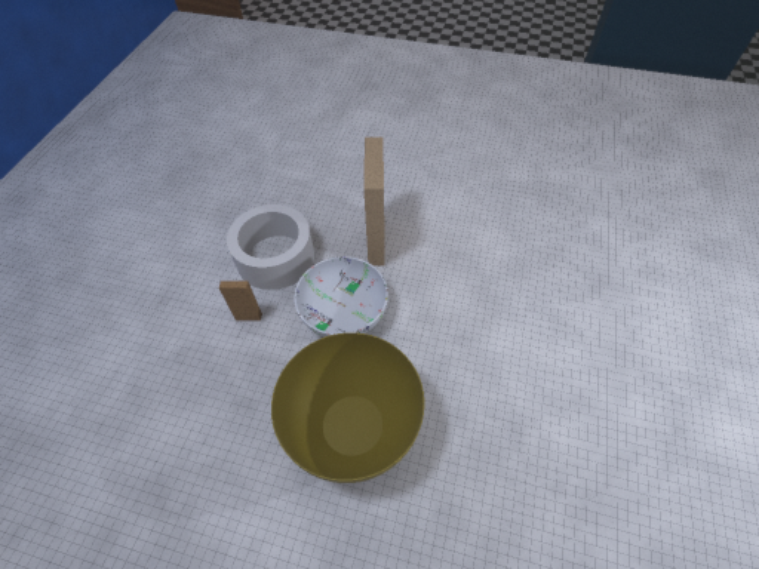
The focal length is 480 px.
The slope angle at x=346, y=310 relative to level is 0°.
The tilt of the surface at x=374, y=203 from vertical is 0°.
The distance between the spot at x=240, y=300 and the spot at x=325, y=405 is 15 centimeters.
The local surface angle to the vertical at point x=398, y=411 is 41°.
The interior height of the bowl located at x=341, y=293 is 3 centimeters.
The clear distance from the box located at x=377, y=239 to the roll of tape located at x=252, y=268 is 7 centimeters.
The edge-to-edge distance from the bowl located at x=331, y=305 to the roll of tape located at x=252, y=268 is 2 centimeters.
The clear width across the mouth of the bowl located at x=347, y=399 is 14 centimeters.
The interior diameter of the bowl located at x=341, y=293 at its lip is 10 centimeters.
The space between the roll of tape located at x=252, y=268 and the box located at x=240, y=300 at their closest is 4 centimeters.
